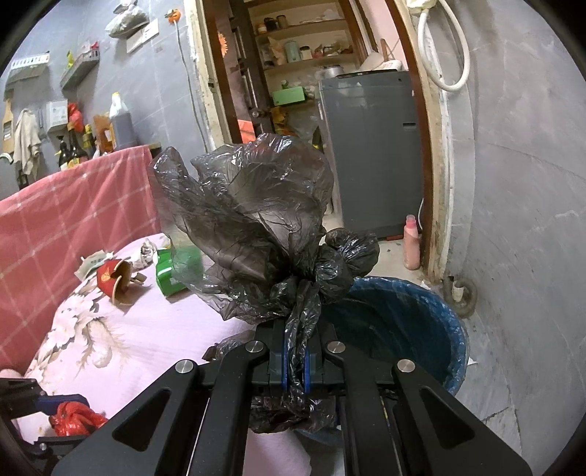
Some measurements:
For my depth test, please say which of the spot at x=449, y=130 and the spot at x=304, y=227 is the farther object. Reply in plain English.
It's the spot at x=449, y=130.
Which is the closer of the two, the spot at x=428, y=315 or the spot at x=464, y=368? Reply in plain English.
Closer: the spot at x=464, y=368
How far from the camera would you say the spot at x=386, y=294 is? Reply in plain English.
The spot at x=386, y=294 sits about 340mm away.
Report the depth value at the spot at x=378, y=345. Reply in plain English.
Looks like 386mm.
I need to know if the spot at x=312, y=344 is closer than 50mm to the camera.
No.
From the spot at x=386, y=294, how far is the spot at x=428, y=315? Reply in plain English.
Somewhere around 82mm.
